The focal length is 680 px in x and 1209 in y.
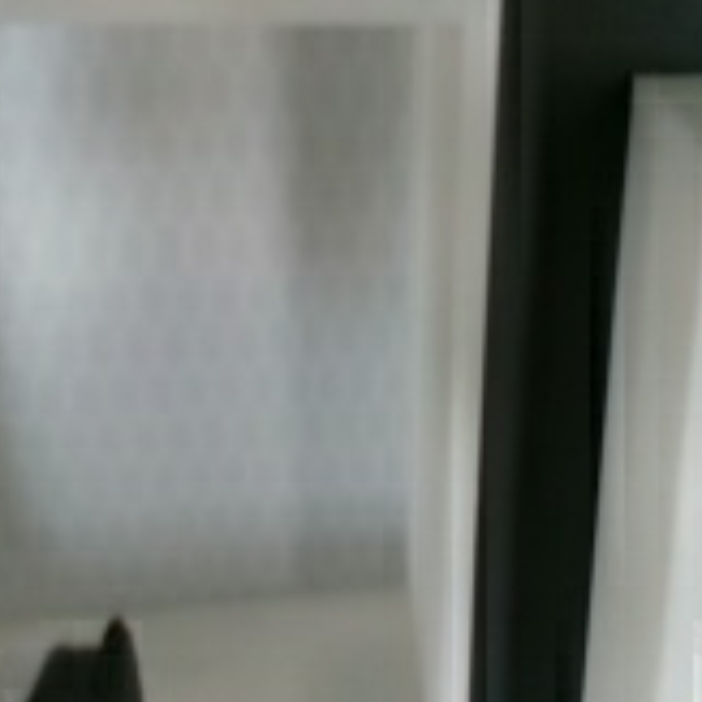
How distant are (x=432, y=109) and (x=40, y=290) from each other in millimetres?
76

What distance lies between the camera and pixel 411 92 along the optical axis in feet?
0.421

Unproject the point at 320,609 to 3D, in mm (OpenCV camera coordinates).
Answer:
(-6, 31, 147)

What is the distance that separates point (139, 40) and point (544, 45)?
75 millimetres

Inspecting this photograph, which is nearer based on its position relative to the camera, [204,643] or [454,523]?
[454,523]

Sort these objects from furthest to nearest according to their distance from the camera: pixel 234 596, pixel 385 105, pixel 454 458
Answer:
pixel 234 596 > pixel 385 105 > pixel 454 458

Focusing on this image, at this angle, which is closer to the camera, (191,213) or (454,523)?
(454,523)

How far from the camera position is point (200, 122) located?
127 millimetres

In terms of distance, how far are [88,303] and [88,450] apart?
0.058 ft

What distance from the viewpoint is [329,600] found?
149 mm

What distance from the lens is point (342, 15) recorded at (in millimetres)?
85

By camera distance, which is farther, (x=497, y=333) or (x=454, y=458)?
(x=497, y=333)

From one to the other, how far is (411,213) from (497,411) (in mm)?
33

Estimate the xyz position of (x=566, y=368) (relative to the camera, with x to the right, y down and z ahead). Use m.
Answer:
(0.046, 0.002, 0.144)

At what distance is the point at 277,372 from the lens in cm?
13.9

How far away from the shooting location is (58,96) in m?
0.125

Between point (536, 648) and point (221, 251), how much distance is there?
9.0 centimetres

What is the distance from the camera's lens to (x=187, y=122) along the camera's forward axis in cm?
12.7

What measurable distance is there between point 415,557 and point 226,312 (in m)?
0.049

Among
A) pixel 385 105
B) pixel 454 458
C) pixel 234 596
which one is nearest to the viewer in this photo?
pixel 454 458

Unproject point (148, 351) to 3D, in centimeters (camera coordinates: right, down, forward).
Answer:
(-4.0, 0.0, 13.7)

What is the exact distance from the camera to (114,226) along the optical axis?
0.429 ft

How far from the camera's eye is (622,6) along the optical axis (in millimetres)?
128
